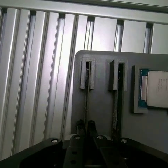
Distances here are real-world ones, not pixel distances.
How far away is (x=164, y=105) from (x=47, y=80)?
144 mm

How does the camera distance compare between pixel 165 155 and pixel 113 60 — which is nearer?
pixel 165 155

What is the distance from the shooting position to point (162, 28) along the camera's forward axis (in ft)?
0.626

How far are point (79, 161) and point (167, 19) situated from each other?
0.689 feet

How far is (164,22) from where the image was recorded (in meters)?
0.192

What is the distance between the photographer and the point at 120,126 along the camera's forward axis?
0.504 ft

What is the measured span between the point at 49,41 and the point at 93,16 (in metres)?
0.069

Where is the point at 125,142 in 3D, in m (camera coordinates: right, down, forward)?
(0.030, 0.042, 0.101)

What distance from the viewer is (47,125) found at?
0.592 feet

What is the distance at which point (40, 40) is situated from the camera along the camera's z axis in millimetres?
184

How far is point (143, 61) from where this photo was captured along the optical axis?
0.176m

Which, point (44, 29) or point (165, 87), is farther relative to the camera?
point (44, 29)

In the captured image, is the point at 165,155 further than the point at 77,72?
No

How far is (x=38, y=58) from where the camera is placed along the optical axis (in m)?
0.183

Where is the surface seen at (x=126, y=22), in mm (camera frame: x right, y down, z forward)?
(57, -83, 190)

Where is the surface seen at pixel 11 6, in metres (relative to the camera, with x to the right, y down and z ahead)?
(-0.101, -0.107, 0.183)

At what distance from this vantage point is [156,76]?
0.165 metres

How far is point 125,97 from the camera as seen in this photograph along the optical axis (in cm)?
17.4

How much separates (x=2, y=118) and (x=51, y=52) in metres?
0.112

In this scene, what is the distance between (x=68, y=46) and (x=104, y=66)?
2.23 inches

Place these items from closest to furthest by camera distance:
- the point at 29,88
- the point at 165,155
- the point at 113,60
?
the point at 165,155
the point at 113,60
the point at 29,88

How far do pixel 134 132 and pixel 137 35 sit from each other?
0.125 meters

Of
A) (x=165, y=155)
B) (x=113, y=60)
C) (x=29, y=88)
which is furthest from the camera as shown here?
(x=29, y=88)
